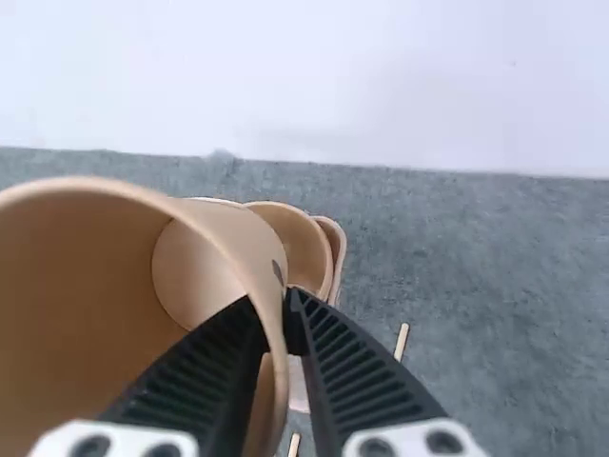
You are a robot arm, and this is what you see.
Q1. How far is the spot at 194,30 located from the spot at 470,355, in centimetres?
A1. 34.0

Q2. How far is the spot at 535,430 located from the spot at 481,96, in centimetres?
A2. 26.8

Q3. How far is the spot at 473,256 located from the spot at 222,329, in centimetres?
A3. 32.2

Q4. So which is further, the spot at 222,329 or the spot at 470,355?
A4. spot at 470,355

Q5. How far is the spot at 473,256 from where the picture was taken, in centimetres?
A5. 38.3

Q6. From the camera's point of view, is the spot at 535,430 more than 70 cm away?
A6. nope

